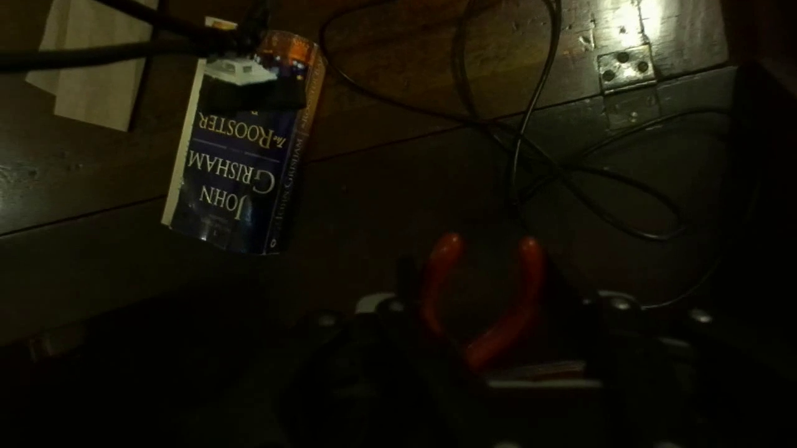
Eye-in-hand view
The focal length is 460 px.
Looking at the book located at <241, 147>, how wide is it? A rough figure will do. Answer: About 11 centimetres
